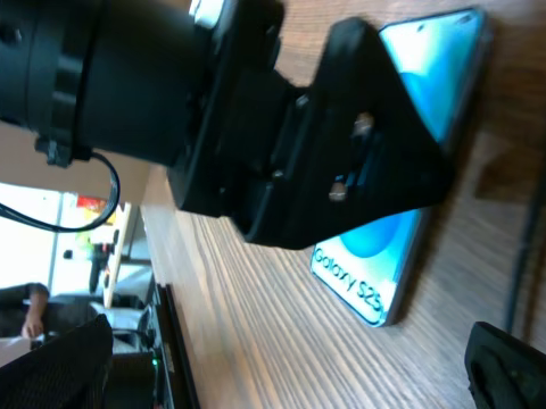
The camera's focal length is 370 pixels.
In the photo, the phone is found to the right of the gripper.
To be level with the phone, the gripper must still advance 106 mm.
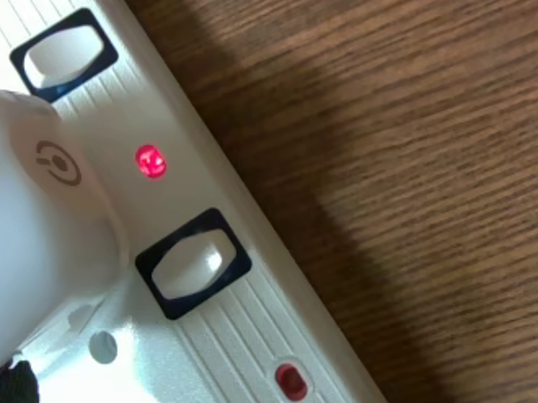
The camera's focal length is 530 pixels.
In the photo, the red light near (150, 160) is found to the left of the gripper.
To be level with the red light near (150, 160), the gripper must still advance 32 mm.
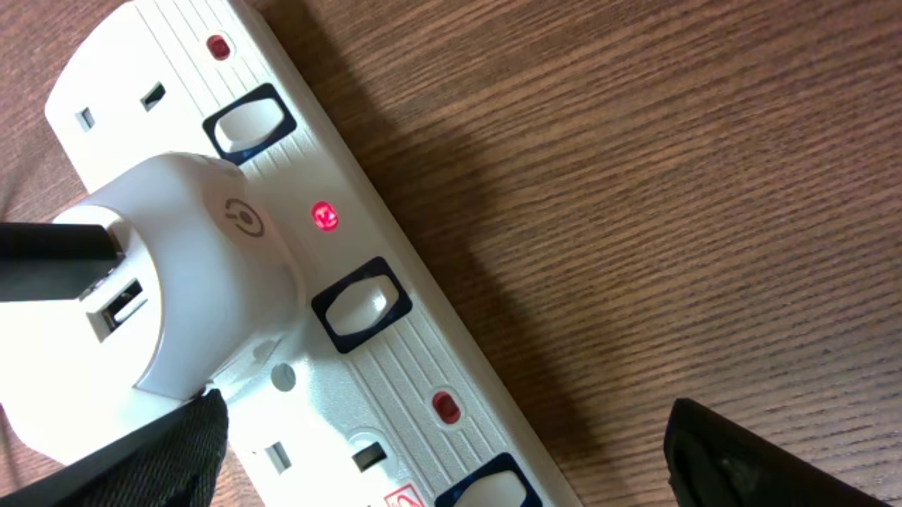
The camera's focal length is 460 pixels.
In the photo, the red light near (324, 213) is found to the left of the gripper.
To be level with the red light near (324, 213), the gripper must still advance 32 mm.
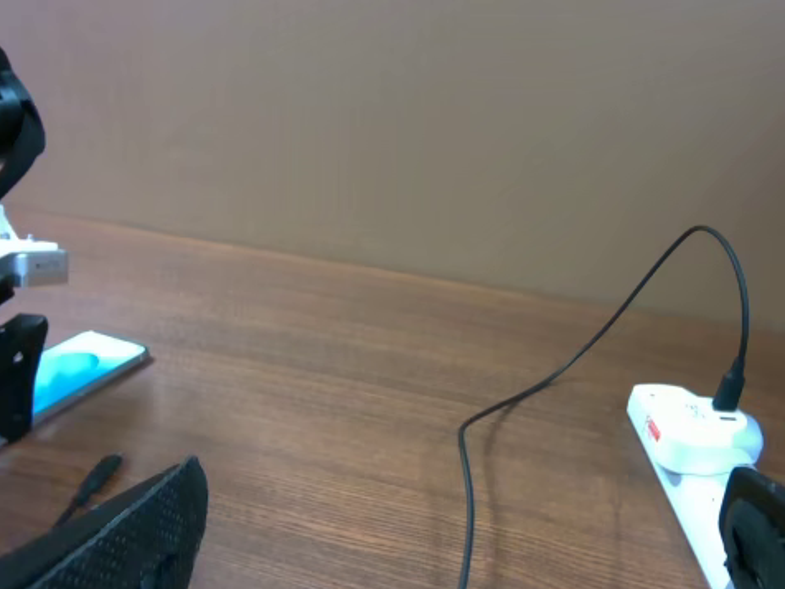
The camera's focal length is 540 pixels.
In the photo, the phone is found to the left of the gripper.
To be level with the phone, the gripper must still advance 272 mm.
